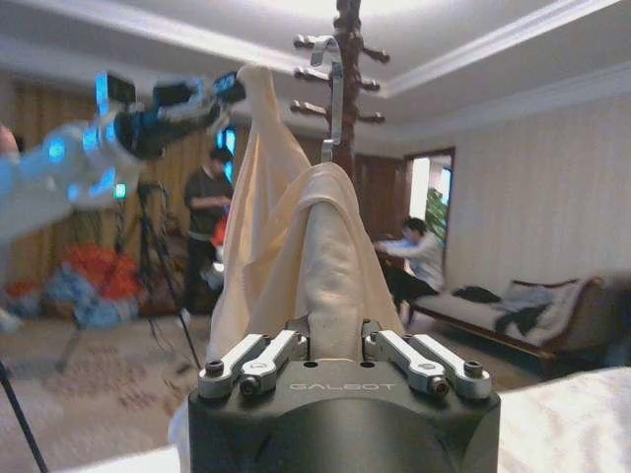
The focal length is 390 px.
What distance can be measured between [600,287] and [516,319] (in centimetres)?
68.8

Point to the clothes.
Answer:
[297,247]

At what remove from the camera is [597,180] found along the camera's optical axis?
3234mm

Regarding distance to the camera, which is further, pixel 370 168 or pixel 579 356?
pixel 370 168

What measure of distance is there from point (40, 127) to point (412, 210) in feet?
14.789

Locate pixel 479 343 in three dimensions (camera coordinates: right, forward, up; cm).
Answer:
(165.9, 376.7, -103.1)

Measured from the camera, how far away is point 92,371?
94.10 inches

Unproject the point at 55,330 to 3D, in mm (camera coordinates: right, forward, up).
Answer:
(-2048, 3072, -741)

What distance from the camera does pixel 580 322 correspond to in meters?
2.652

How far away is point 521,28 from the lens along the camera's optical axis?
9.186 ft

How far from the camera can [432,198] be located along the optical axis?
16.482 feet

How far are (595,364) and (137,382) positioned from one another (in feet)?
11.387

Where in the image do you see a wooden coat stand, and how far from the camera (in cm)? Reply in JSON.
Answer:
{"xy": [348, 39], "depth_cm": 96.2}

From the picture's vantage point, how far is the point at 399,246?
153.86 inches

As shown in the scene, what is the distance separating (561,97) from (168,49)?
3.588 meters

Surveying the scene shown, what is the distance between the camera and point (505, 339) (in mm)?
3075

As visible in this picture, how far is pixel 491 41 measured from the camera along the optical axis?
3028mm

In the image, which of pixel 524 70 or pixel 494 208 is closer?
pixel 524 70

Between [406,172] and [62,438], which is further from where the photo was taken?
[406,172]
